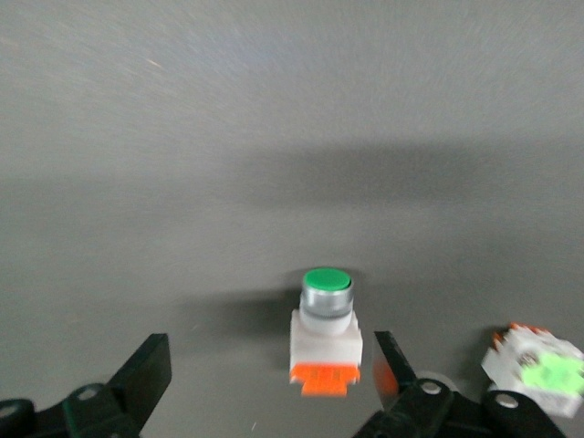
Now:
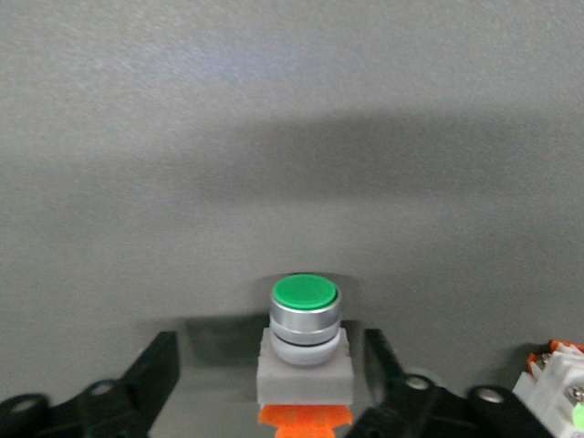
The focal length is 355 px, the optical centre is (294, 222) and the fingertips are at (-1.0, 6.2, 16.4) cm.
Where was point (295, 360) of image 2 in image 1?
[318, 330]
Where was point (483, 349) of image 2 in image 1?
[458, 329]
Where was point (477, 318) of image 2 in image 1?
[455, 305]
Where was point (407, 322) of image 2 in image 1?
[402, 307]
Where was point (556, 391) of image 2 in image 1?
[512, 360]
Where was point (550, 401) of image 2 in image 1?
[508, 367]
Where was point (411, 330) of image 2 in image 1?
[404, 314]
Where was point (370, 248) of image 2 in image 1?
[375, 249]
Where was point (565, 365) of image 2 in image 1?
[518, 339]
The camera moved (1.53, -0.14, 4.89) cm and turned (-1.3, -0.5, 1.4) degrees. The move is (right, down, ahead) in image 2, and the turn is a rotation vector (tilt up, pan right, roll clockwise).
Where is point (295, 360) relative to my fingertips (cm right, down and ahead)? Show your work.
Match in image 1: (318, 330)
Lens distortion: small
Corrected for the turn = (318, 330) rotated by (1.3, 0.5, -1.4) degrees = (323, 321)
Disparity in y = 321 - 360 = -39 px
Pixels from centre = 321 - 222 = 99 px
Depth = (focal length * move down - pixels from centre * move ahead) / disparity = (355 * (-0.14) - 99 * 4.89) / (-39) = (-49.7 - 484.11) / (-39) = -533.81 / (-39) = 13.7 cm
Right of the camera = (x - centre x) * depth / focal length = (295 - 294) * 13.7 / 355 = 0.0 cm
Down from the camera = (y - centre y) * depth / focal length = (360 - 222) * 13.7 / 355 = 5.3 cm
From the fingertips = (right, down, depth) - fingertips = (0.0, 5.3, 13.7) - (-1.0, 6.2, 16.4) = (1.0, -0.9, -2.7) cm
Between the fingers? maybe
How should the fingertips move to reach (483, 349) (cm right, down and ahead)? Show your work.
Match in image 1: (458, 329)
Lens distortion: small
Corrected for the turn = (458, 329) rotated by (1.3, 0.5, -1.4) degrees = (463, 317)
Disparity in y = 317 - 349 = -32 px
Pixels from centre = 317 - 222 = 95 px
Depth = (focal length * move down - pixels from centre * move ahead) / disparity = (355 * (-0.14) - 95 * 4.89) / (-32) = (-49.7 - 464.55) / (-32) = -514.25 / (-32) = 16.1 cm
Right of the camera = (x - centre x) * depth / focal length = (483 - 294) * 16.1 / 355 = 8.6 cm
Down from the camera = (y - centre y) * depth / focal length = (349 - 222) * 16.1 / 355 = 5.8 cm
From the fingertips = (right, down, depth) - fingertips = (8.6, 5.8, 16.1) - (-1.0, 6.2, 16.4) = (9.6, -0.4, -0.3) cm
Between the fingers? no
